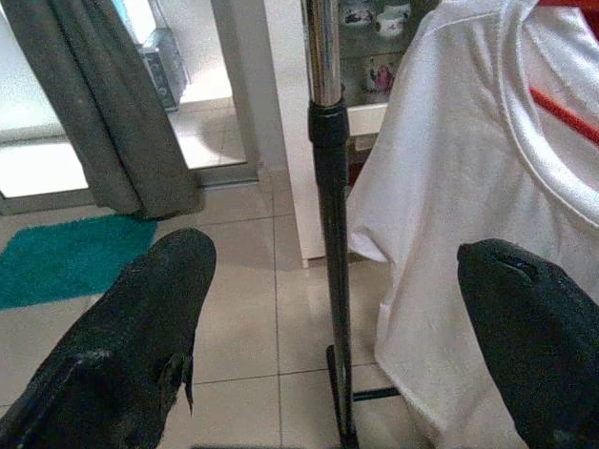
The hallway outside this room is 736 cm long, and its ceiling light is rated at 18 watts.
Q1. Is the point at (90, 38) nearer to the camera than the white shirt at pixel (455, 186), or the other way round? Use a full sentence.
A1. Weighing the white shirt at pixel (455, 186) against the point at (90, 38) for camera distance, the nearer is the white shirt at pixel (455, 186).

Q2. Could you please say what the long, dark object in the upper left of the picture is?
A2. A curtain

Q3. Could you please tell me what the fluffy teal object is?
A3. A floor mat

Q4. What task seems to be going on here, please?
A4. Handling a shirt on a hanger

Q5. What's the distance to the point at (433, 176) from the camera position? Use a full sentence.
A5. The distance between the lens and the point at (433, 176) is 16.2 inches.

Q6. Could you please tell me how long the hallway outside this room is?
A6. The hallway is 736 cm long.

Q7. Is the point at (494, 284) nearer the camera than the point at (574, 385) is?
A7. no

